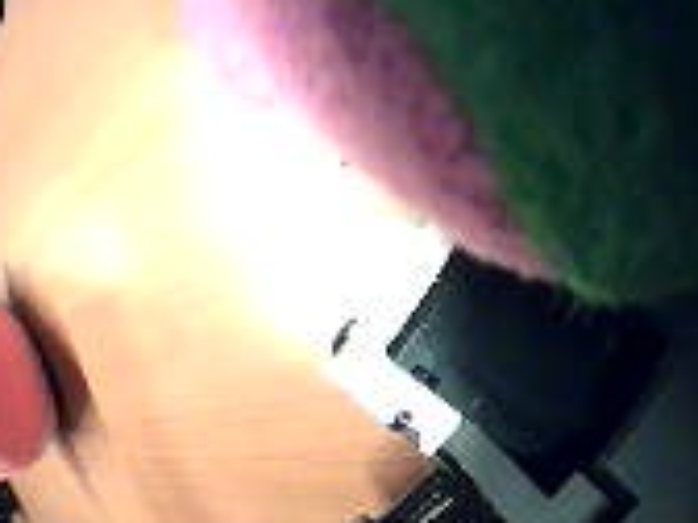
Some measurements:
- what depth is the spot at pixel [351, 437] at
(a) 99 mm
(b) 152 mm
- (a) 99 mm
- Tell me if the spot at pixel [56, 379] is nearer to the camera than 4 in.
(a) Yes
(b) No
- (b) No
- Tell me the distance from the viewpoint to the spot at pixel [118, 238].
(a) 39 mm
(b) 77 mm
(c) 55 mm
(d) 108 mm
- (d) 108 mm
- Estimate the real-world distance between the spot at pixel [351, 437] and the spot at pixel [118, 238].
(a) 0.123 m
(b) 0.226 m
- (a) 0.123 m
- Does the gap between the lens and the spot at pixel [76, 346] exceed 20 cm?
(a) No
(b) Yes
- (a) No
